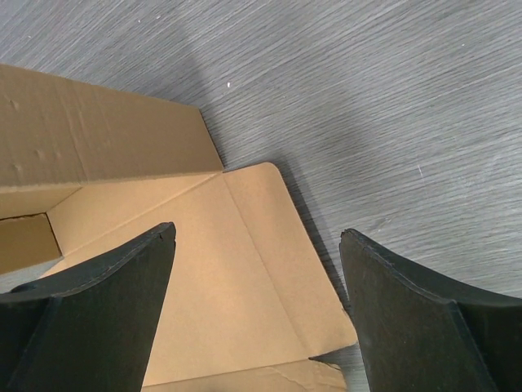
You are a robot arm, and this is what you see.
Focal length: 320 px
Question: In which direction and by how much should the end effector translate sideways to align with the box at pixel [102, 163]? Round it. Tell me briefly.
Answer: About 0.08 metres left, I think.

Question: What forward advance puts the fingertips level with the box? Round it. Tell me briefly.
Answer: Around 0.04 metres to go.

